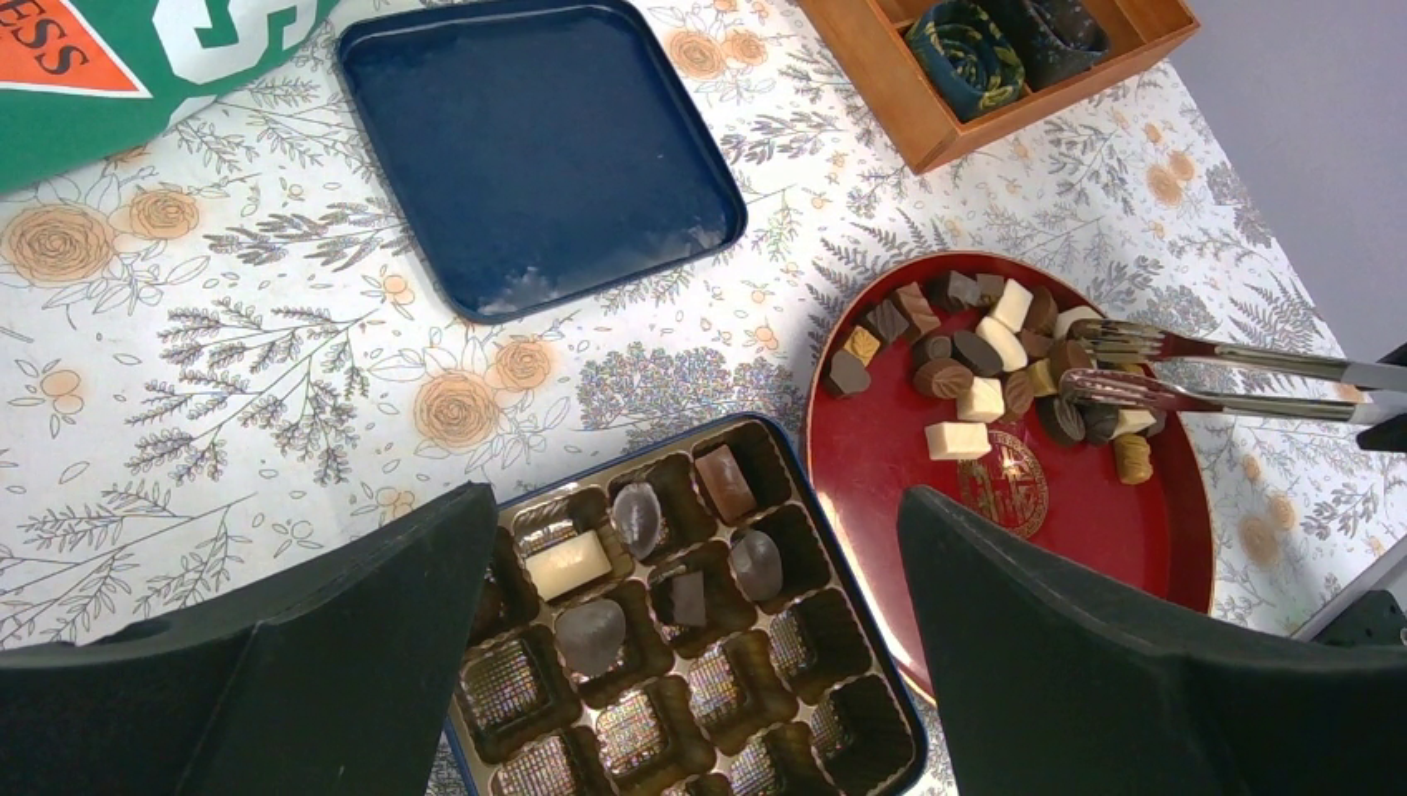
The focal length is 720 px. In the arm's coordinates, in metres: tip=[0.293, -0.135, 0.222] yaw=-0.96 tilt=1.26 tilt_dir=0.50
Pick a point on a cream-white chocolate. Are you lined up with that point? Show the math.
Cream-white chocolate: pixel (959, 443)
Spot straight below the gripper: (555, 592)
Offset right in the picture ≈ 0.232 m
Offset up in the picture ≈ 0.096 m
Picture right, in the arm's axes = (cos(yaw), sin(yaw)) = (cos(-0.96), sin(-0.96)) = (0.574, -0.819)
Picture up, in the arm's axes = (-sin(yaw), cos(yaw)) = (0.819, 0.574)
Move = offset right × picture right + offset up × picture up = 0.232 × (0.574, -0.819) + 0.096 × (0.819, 0.574) = (0.212, -0.135) m
Target = tip + move = (0.293, -0.135) + (0.212, -0.135) = (0.505, -0.270) m
Distance to move = √(0.212² + (-0.135)²) = 0.251 m
Lined up (within 0.02 m)? 0.251 ≥ 0.02, so no
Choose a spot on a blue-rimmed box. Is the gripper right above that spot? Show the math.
Blue-rimmed box: pixel (754, 700)
Spot straight below the gripper: (555, 592)
Offset right in the picture ≈ 0.097 m
Offset up in the picture ≈ -0.045 m
Picture right, in the arm's axes = (cos(yaw), sin(yaw)) = (cos(-0.96), sin(-0.96)) = (0.574, -0.819)
Picture up, in the arm's axes = (-sin(yaw), cos(yaw)) = (0.819, 0.574)
Move = offset right × picture right + offset up × picture up = 0.097 × (0.574, -0.819) + (-0.045) × (0.819, 0.574) = (0.019, -0.105) m
Target = tip + move = (0.293, -0.135) + (0.019, -0.105) = (0.312, -0.240) m
Distance to move = √(0.019² + (-0.105)²) = 0.107 m
Lined up (within 0.02 m)? 0.107 ≥ 0.02, so no
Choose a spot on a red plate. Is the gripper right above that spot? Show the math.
Red plate: pixel (1130, 529)
Spot straight below the gripper: (555, 592)
Offset right in the picture ≈ 0.379 m
Offset up in the picture ≈ 0.058 m
Picture right, in the arm's axes = (cos(yaw), sin(yaw)) = (cos(-0.96), sin(-0.96)) = (0.574, -0.819)
Picture up, in the arm's axes = (-sin(yaw), cos(yaw)) = (0.819, 0.574)
Move = offset right × picture right + offset up × picture up = 0.379 × (0.574, -0.819) + 0.058 × (0.819, 0.574) = (0.265, -0.277) m
Target = tip + move = (0.293, -0.135) + (0.265, -0.277) = (0.558, -0.412) m
Distance to move = √(0.265² + (-0.277)²) = 0.383 m
Lined up (within 0.02 m)? 0.383 ≥ 0.02, so no
